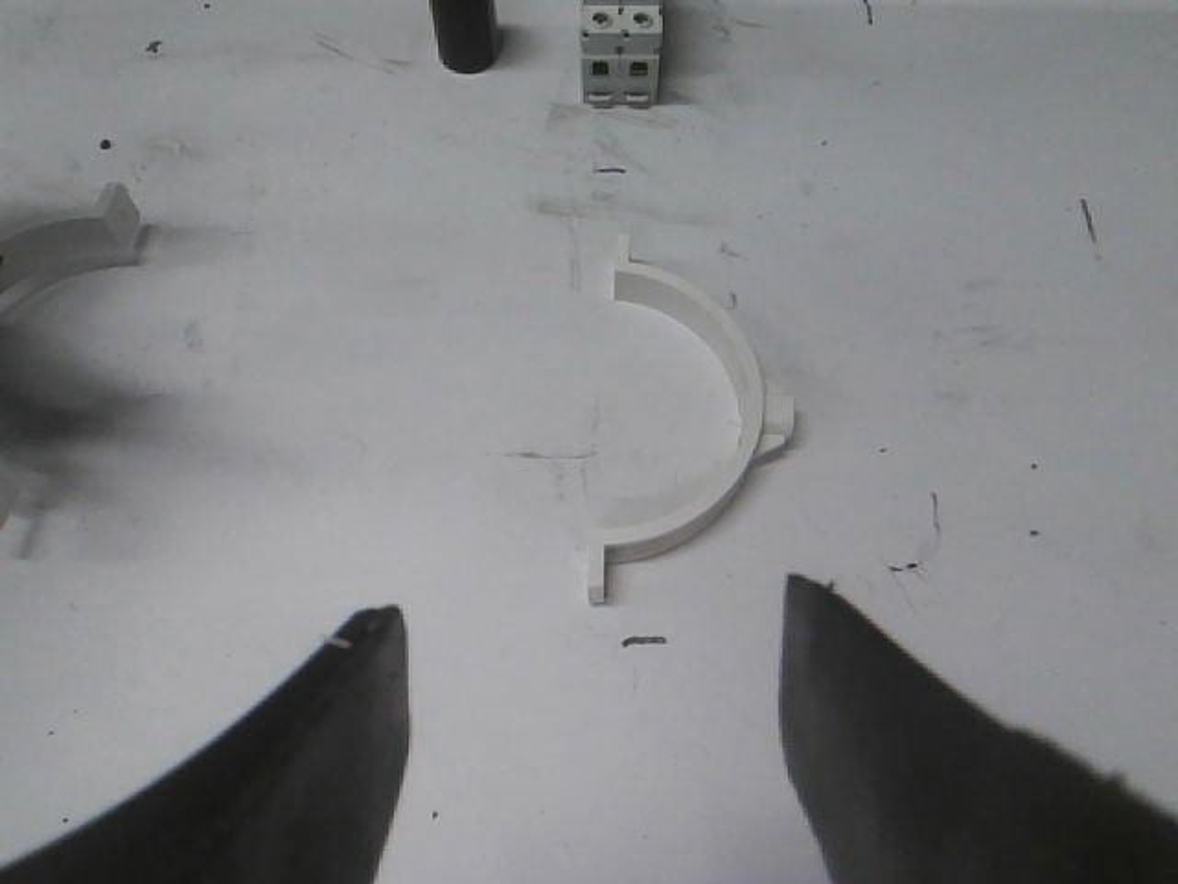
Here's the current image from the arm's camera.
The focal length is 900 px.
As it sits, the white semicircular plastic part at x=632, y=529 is 0.8 inches tall.
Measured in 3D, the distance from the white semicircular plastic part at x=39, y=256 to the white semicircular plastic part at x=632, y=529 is 10.4 inches.
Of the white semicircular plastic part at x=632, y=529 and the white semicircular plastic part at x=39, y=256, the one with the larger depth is the white semicircular plastic part at x=39, y=256.
